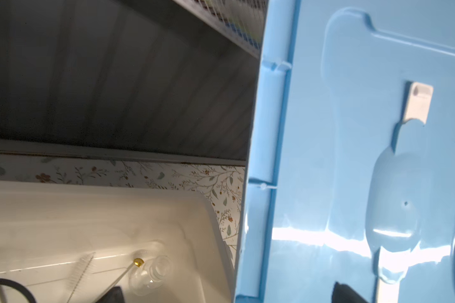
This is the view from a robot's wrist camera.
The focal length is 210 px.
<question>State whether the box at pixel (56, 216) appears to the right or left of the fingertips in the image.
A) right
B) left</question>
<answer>B) left</answer>
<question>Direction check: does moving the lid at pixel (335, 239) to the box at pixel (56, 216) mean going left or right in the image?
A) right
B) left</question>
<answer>B) left</answer>
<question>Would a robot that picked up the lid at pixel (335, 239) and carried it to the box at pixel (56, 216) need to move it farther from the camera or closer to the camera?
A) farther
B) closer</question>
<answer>A) farther</answer>
